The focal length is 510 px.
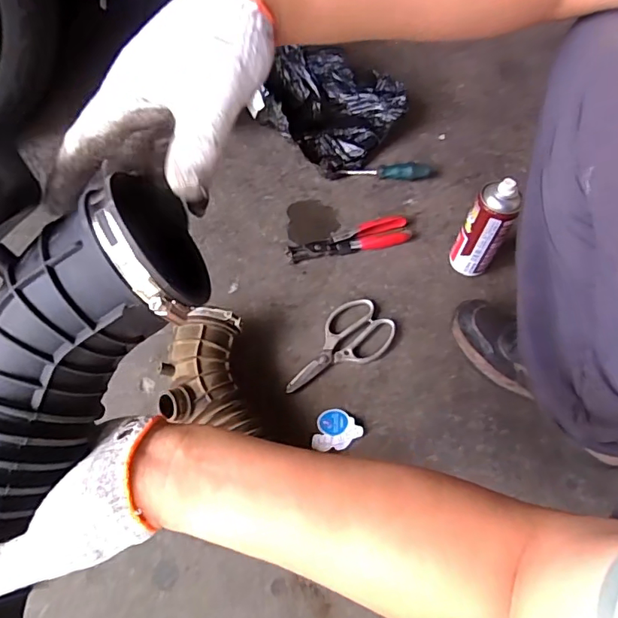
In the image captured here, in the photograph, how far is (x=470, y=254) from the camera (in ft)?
2.561

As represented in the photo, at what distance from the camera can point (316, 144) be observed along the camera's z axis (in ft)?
2.972

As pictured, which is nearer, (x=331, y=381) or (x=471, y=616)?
(x=471, y=616)

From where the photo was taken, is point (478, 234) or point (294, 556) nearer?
point (294, 556)

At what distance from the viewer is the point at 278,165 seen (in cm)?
90.8

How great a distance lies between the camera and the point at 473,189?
91.5 cm

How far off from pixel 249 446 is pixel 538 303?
38.9 cm

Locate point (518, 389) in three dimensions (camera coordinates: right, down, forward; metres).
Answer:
(0.290, 0.111, 0.699)

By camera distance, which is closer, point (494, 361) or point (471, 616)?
point (471, 616)

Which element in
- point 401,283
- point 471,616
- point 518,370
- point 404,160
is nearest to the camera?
point 471,616

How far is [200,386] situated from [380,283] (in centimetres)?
33.7

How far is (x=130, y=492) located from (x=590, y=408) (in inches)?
20.87

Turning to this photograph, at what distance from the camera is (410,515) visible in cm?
31.4

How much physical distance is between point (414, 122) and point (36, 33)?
66.1 centimetres

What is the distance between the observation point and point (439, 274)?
82.2 centimetres

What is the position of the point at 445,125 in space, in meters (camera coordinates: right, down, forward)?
(0.272, -0.366, 1.007)

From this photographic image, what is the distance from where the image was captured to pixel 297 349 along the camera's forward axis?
73.7 centimetres

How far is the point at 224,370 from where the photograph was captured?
2.100ft

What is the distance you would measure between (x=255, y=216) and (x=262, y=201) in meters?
0.034

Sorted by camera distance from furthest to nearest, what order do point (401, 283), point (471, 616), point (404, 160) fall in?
1. point (404, 160)
2. point (401, 283)
3. point (471, 616)

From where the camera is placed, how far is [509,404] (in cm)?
72.4

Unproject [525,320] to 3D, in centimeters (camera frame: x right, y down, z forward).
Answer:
(25.6, 1.4, 59.7)

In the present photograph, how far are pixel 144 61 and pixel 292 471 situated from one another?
26.7 cm
